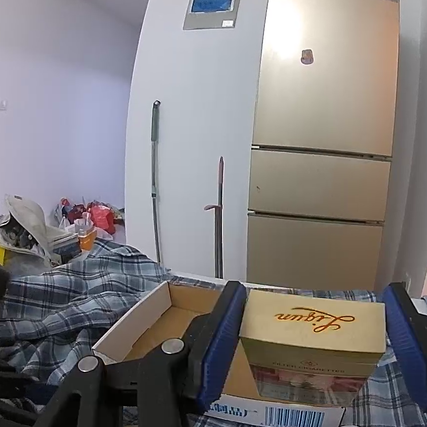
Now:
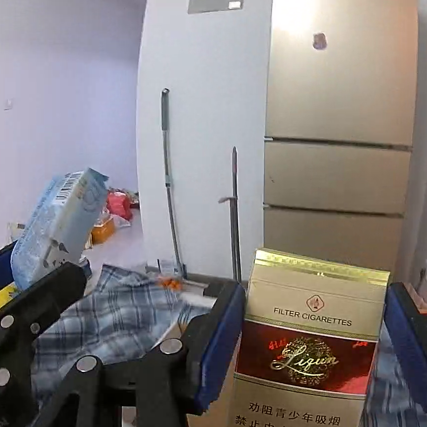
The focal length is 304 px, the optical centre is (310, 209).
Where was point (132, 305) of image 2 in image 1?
[122, 272]
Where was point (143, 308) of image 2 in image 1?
[132, 276]
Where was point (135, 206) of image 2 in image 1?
[119, 222]
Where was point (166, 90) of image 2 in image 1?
[157, 102]
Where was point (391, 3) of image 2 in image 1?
[374, 23]
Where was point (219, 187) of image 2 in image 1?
[205, 196]
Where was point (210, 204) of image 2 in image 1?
[195, 213]
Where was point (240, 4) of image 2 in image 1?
[233, 23]
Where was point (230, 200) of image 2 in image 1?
[215, 208]
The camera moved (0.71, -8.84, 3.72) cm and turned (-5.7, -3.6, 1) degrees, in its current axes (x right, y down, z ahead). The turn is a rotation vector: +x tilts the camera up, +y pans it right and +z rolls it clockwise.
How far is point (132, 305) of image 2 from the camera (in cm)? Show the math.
Match in image 1: (122, 272)
Lens distortion: too large to triangulate
Estimated depth ≈ 41.4 cm
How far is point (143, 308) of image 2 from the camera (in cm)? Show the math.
Match in image 1: (132, 276)
Lens distortion: too large to triangulate
Estimated depth ≈ 41.9 cm
